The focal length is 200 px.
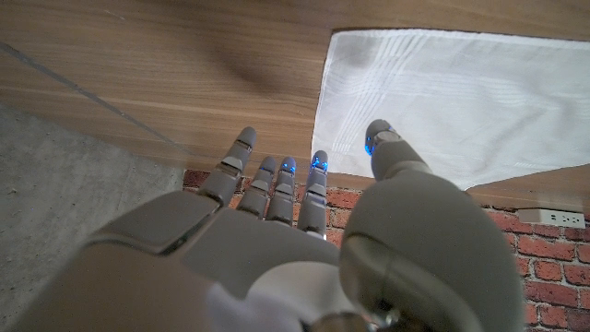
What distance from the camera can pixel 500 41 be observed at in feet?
0.437

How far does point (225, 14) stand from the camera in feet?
0.453

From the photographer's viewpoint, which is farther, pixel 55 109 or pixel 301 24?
pixel 55 109

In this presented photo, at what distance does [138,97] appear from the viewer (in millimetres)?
266

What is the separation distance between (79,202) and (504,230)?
1305 mm

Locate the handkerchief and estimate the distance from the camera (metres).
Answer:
(461, 101), 0.196 metres

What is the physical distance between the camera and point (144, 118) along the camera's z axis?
13.25 inches

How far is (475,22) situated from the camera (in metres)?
0.123

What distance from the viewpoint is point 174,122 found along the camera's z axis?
1.103 ft

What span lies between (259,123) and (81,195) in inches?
20.52

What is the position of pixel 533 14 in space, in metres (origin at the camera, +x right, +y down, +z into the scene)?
(0.131, -0.082, 0.115)

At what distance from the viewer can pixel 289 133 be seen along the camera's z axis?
1.051 feet

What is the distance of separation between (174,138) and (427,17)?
44.7 cm

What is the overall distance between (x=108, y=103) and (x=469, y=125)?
0.478m

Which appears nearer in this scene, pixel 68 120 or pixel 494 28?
pixel 494 28

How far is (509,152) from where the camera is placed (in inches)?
11.44

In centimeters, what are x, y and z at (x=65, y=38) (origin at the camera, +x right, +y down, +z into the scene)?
(-20.2, -10.8, 17.8)

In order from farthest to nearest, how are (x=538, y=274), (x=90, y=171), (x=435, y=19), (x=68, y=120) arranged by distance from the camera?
1. (x=538, y=274)
2. (x=90, y=171)
3. (x=68, y=120)
4. (x=435, y=19)
